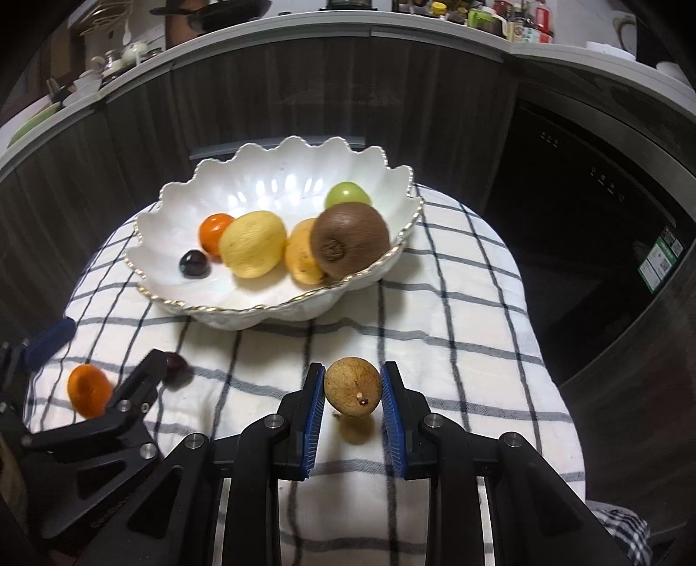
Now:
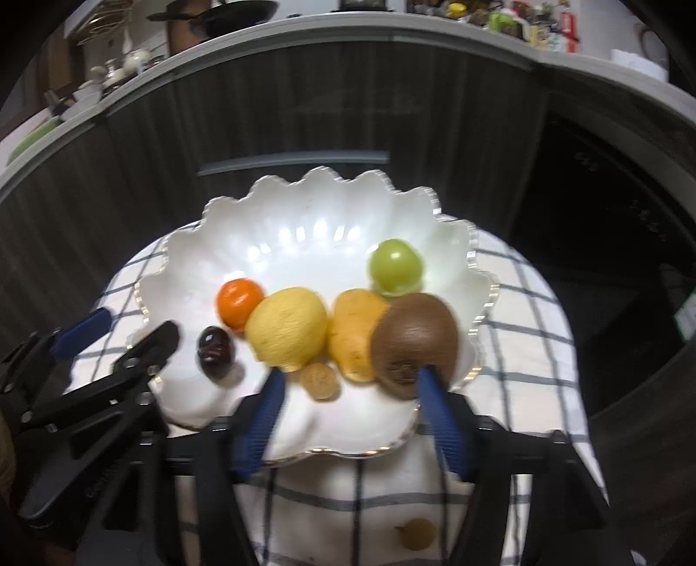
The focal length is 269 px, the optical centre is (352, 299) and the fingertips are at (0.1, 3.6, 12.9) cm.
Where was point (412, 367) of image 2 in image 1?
[337, 241]
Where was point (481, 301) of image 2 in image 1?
[409, 216]
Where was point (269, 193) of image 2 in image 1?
[250, 156]
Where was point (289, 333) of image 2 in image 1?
[251, 236]
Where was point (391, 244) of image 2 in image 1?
[344, 184]
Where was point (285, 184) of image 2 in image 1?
[264, 150]
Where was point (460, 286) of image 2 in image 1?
[399, 212]
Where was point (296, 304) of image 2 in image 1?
[259, 218]
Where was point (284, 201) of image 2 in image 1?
[263, 162]
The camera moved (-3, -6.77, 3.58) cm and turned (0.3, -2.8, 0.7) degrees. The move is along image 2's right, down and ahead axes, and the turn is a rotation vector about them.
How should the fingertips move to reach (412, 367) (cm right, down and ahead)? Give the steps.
Match in image 1: (337, 241)
Lens distortion: small
Corrected for the turn = (337, 241) rotated by (-0.3, 2.8, -0.7) degrees = (349, 243)
Shift in y = 243 - 367 = -124 px
Pixels from centre = 243 - 299 = -56 px
Depth = (focal length × move down - pixels from centre × move ahead) / shift = (269 × (-6.77) - (-56) × 3.58) / (-124) = (-1821.13 - (-200.48)) / (-124) = -1620.65 / (-124) = 13.1 cm
Right of the camera = (x - centre x) × depth / focal length = (412 - 352) × 13.1 / 269 = 2.9 cm
Down from the camera = (y - centre y) × depth / focal length = (367 - 299) × 13.1 / 269 = 3.3 cm
Offset = (right, down, depth) - fingertips = (2.9, 3.3, 13.1) - (0.1, 3.6, 12.9) = (2.8, -0.3, 0.2) cm
Would the fingertips close on that exact spot? maybe
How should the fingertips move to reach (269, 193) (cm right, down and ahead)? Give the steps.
Match in image 1: (250, 156)
Lens distortion: too large to triangulate
Depth by eye ≈ 27.4 cm
Right of the camera ≈ -9.3 cm
Down from the camera ≈ -11.8 cm
Offset = (right, down, depth) - fingertips = (-9.3, -11.8, 27.4) - (0.1, 3.6, 12.9) = (-9.4, -15.4, 14.5) cm
Would the fingertips close on that exact spot? no
